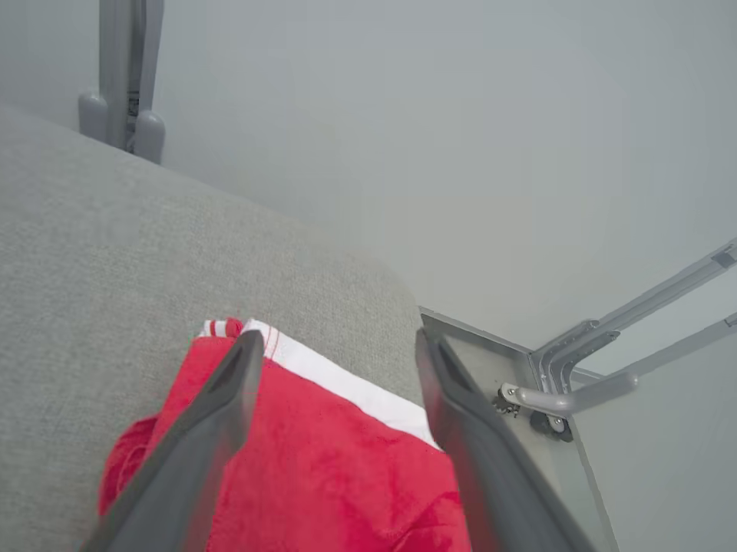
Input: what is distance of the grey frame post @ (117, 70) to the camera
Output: Depth: 484 mm.
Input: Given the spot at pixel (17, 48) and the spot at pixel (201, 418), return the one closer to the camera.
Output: The spot at pixel (201, 418) sits closer.
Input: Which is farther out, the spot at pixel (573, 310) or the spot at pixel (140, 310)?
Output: The spot at pixel (573, 310) is more distant.
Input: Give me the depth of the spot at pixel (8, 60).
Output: Estimated at 459 mm.
